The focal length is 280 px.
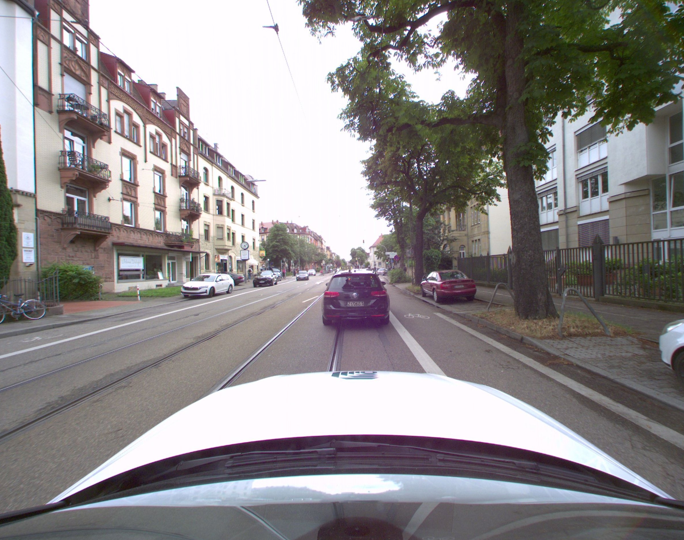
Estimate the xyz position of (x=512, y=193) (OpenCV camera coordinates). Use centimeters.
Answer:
(434, -193, 688)

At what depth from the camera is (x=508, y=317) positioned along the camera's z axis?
6908mm

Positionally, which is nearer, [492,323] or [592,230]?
[492,323]

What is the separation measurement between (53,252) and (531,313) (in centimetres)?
2382

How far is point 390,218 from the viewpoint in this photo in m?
26.7

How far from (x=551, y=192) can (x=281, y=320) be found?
70.8 feet

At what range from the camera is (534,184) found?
6.80 m

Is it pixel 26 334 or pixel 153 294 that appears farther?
pixel 153 294

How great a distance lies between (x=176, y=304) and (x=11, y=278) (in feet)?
17.8

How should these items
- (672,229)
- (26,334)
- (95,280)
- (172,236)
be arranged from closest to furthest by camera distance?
(26,334) → (672,229) → (95,280) → (172,236)

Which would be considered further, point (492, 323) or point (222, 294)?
point (222, 294)

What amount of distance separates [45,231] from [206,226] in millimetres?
18469

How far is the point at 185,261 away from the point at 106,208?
10.1m

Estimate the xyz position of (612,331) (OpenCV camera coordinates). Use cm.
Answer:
(551, 124, 550)

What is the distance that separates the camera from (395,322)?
7.54m

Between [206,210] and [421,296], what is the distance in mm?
29922

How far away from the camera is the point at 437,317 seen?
341 inches

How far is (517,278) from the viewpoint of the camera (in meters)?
6.87

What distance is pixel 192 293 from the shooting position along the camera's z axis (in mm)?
17109

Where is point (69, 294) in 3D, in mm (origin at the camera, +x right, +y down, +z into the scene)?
(-14934, 1338, 15789)

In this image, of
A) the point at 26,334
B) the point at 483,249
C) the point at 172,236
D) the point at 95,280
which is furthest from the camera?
the point at 483,249

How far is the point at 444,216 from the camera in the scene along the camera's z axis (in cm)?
3818

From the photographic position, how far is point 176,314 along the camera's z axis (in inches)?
410
